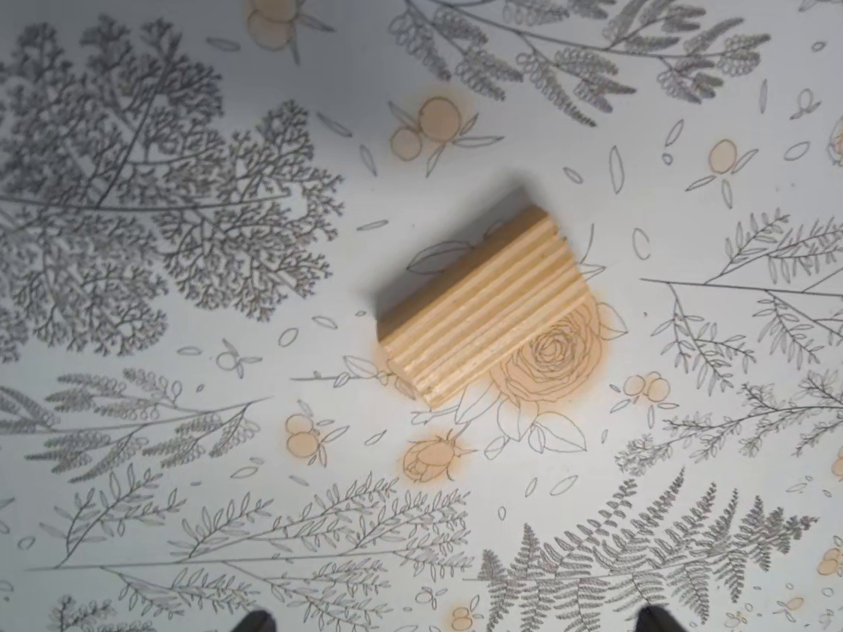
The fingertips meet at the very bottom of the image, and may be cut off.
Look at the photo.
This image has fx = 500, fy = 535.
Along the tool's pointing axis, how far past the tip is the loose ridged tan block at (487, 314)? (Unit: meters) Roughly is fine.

0.07 m in the pointing direction.

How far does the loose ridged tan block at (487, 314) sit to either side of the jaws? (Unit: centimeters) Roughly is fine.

For the loose ridged tan block at (487, 314): 1 cm right.

